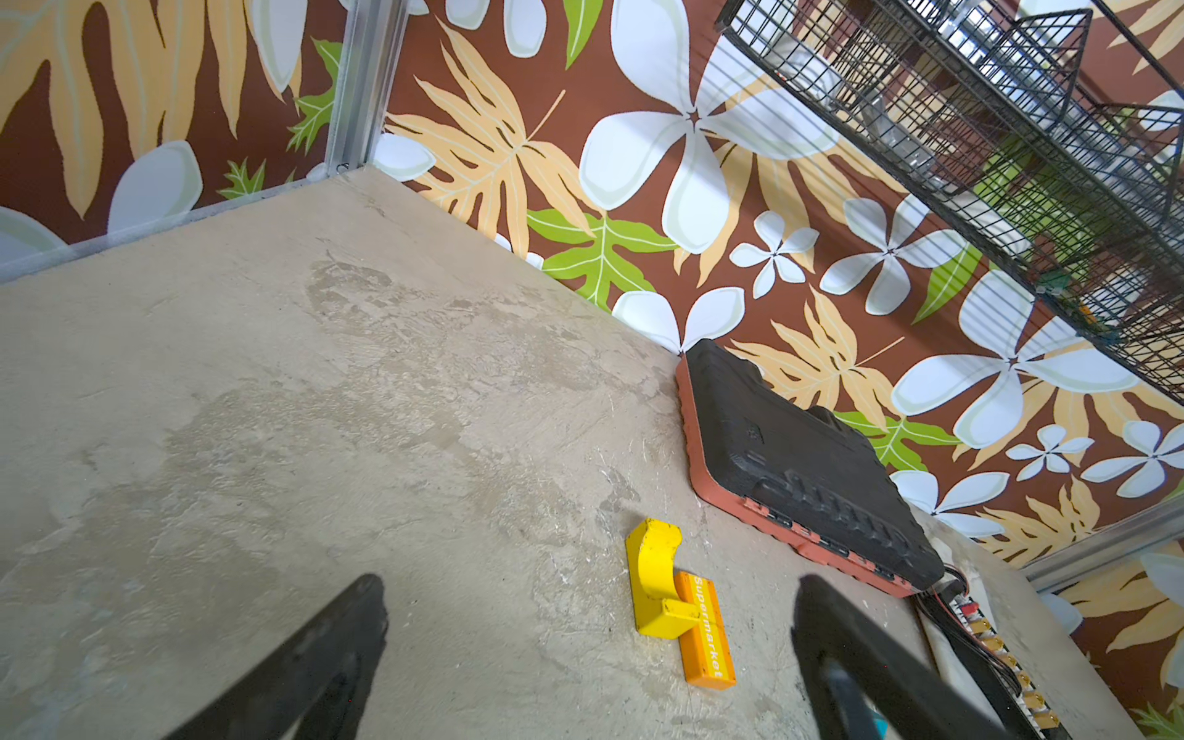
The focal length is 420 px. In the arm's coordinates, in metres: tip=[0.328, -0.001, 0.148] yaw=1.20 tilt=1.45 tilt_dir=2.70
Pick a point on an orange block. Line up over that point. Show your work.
Orange block: at (709, 669)
Going straight down, the gripper lands: below the image
Error right in the image ≈ 0.152 m
Error up in the image ≈ 0.056 m
Image right, in the arm's axes = (cos(yaw), sin(yaw)) = (cos(1.20), sin(1.20)) = (0.362, 0.932)
Image up, in the arm's axes = (-sin(yaw), cos(yaw)) = (-0.932, 0.362)
Move = error right × image right + error up × image up = 0.152 × (0.362, 0.932) + 0.056 × (-0.932, 0.362) = (0.003, 0.162) m
Target = tip + move = (0.328, -0.001) + (0.003, 0.162) = (0.331, 0.161) m
Distance to move = √(0.003² + 0.162²) = 0.162 m
Lined up before moving (within 0.02 m)? 0.162 ≥ 0.02, so no
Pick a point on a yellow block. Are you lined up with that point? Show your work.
Yellow block: at (663, 615)
Going straight down, the gripper lands: below the image
Error right in the image ≈ 0.114 m
Error up in the image ≈ 0.071 m
Image right, in the arm's axes = (cos(yaw), sin(yaw)) = (cos(1.20), sin(1.20)) = (0.362, 0.932)
Image up, in the arm's axes = (-sin(yaw), cos(yaw)) = (-0.932, 0.362)
Move = error right × image right + error up × image up = 0.114 × (0.362, 0.932) + 0.071 × (-0.932, 0.362) = (-0.025, 0.132) m
Target = tip + move = (0.328, -0.001) + (-0.025, 0.132) = (0.303, 0.131) m
Distance to move = √((-0.025)² + 0.132²) = 0.134 m
Lined up (within 0.02 m)? 0.134 ≥ 0.02, so no
